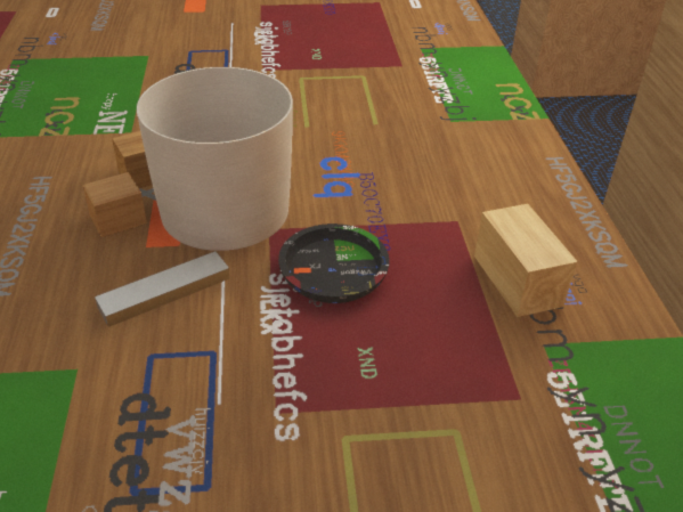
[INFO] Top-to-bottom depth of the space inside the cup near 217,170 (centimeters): 7.9
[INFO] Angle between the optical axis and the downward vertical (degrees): 49
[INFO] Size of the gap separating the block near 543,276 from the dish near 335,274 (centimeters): 5.9
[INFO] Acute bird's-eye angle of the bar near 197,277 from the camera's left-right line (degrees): 34
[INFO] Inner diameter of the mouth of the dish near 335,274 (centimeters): 6.1
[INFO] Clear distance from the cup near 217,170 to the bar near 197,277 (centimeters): 1.1
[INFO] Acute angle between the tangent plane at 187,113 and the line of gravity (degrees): 2
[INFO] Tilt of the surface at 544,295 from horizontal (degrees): 90
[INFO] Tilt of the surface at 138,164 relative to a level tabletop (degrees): 90
